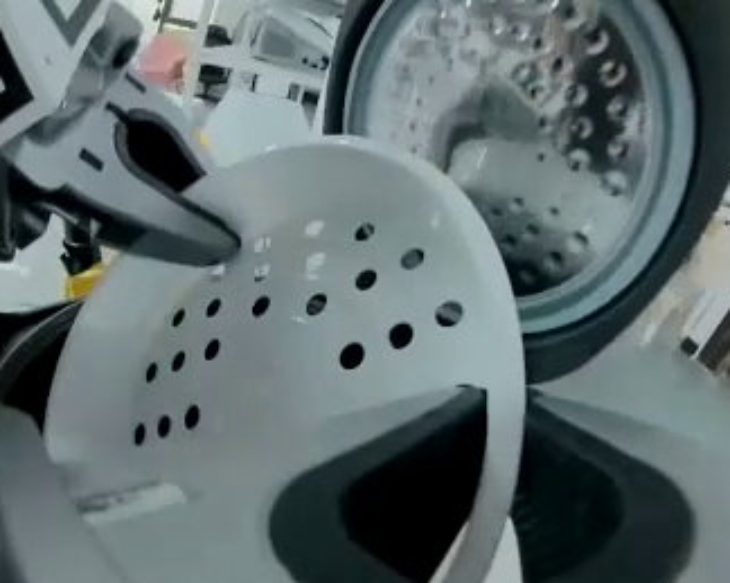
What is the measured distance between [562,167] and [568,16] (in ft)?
0.252

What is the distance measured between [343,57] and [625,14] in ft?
0.627

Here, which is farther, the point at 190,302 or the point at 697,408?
the point at 697,408

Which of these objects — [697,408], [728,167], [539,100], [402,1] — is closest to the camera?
[728,167]

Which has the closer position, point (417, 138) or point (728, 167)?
point (728, 167)

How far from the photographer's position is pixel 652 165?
10.1 cm

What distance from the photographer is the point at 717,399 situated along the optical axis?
1117 mm

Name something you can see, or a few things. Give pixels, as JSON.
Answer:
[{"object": "tray", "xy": [298, 293]}]

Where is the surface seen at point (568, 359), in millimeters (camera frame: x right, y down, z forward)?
(105, 41, 161)

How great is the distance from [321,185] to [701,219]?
6.99 inches

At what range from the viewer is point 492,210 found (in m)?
0.182

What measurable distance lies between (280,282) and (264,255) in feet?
0.061

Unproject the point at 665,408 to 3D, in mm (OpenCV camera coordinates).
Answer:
(1277, 622, 1136)

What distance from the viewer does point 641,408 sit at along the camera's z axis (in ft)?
3.794

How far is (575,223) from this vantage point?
0.144 metres

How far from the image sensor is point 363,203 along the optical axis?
0.158 meters

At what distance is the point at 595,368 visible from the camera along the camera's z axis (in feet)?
4.495

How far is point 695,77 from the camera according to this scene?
7.0 centimetres
